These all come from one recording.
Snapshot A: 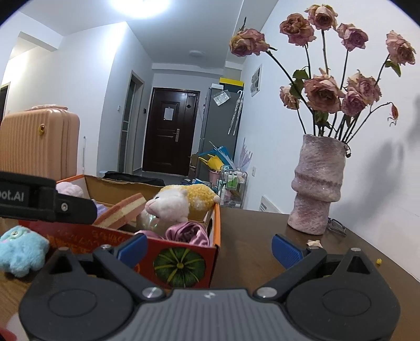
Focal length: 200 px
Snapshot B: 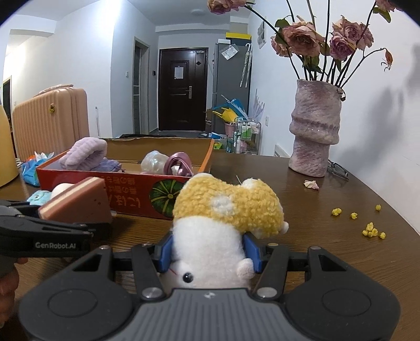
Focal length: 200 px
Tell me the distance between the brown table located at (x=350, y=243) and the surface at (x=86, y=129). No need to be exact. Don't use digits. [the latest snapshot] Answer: Seventy-seven centimetres
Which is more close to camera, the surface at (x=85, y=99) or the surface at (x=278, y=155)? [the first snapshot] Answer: The surface at (x=278, y=155)
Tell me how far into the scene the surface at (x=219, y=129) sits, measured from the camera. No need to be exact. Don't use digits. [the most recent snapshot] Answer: Two hundred ninety-nine centimetres
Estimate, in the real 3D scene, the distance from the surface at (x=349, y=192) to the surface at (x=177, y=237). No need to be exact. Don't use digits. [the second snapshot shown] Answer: Forty-five centimetres
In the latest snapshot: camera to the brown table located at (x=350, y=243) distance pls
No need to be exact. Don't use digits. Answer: Twenty-three centimetres
